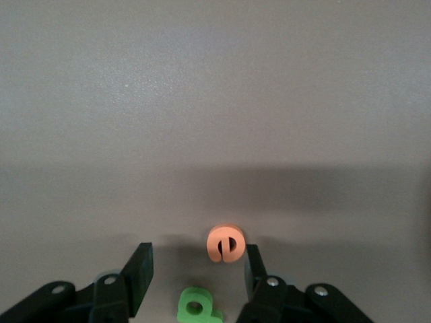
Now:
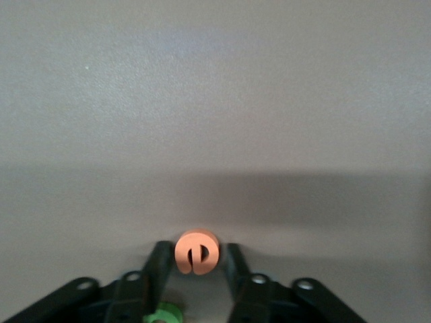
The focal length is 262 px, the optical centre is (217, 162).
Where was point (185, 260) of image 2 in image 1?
[216, 250]
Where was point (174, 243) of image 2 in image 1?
[204, 236]
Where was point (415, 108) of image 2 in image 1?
[413, 101]
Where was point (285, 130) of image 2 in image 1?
[297, 130]
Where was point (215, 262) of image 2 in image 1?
[242, 251]
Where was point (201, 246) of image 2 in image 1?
[230, 238]
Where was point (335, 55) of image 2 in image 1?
[338, 59]
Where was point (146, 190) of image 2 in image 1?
[176, 191]
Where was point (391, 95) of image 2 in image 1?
[391, 92]
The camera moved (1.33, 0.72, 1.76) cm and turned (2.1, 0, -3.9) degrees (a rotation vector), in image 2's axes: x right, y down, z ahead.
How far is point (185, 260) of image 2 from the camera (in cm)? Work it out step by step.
Match in image 1: (216, 250)
Lens distortion: small
With the camera's turn undone = (216, 250) rotated by (-2.1, 0, 3.9) degrees = (210, 261)
Disparity in x = 210 - 185 = 25 px
Pixels from centre = 210 - 217 = -7 px
Depth = (focal length * move right - pixels from centre * move ahead) / disparity = (262 * 1.33 - (-7) * 1.76) / 25 = (348.46 - (-12.32)) / 25 = 360.78 / 25 = 14.4 cm
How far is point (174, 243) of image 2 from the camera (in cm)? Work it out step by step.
Match in image 1: (204, 236)
Lens distortion: small
With the camera's turn undone = (204, 236) rotated by (-2.1, 0, 3.9) degrees = (198, 245)
Disparity in x = 198 - 174 = 24 px
Pixels from centre = 198 - 217 = -19 px
Depth = (focal length * move right - pixels from centre * move ahead) / disparity = (262 * 1.33 - (-19) * 1.76) / 24 = (348.46 - (-33.44)) / 24 = 381.9 / 24 = 15.9 cm
